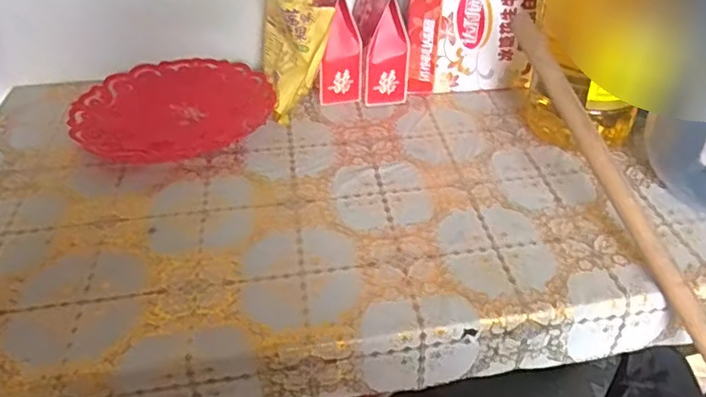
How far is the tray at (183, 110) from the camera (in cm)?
91.1
